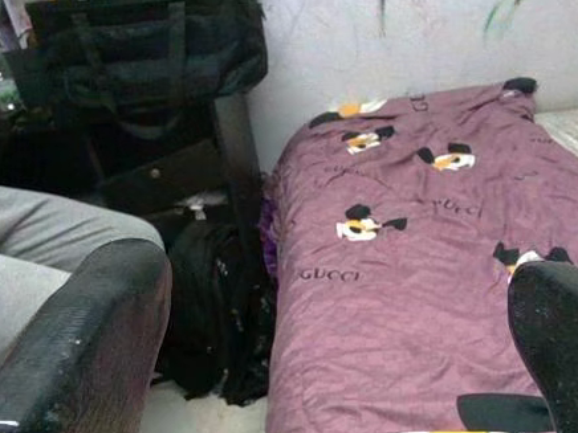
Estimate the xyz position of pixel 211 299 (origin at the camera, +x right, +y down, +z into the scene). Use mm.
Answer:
(-161, 171, 1095)

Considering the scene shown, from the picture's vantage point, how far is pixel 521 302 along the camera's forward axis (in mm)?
96

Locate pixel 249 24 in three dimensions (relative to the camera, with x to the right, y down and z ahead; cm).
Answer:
(-8.0, -38.4, 109.1)

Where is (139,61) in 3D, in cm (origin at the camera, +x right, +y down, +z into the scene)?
(-29.5, -30.5, 107.4)

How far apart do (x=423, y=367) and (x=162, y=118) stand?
2.480 ft

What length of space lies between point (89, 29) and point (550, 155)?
37.79 inches

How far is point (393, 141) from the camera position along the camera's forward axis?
1262 mm

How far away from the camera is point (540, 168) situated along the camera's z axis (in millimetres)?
1043

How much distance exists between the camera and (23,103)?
1.231m

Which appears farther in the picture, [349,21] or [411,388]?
[349,21]

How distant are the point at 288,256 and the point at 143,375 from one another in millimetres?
878

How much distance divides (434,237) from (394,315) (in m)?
0.211

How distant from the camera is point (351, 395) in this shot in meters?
0.607

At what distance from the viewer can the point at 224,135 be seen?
1.161 meters

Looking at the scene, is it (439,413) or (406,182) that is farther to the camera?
(406,182)

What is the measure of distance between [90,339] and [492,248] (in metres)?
0.833

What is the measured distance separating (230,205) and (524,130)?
2.298 ft

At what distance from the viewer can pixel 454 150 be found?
1178mm

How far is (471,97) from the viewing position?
1.383m

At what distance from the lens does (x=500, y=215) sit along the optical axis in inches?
35.96

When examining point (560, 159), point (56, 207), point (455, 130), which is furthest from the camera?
point (455, 130)

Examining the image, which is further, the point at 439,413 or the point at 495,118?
the point at 495,118

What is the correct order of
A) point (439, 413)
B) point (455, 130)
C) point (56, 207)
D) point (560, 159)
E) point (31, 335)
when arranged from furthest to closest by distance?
point (455, 130)
point (560, 159)
point (56, 207)
point (439, 413)
point (31, 335)
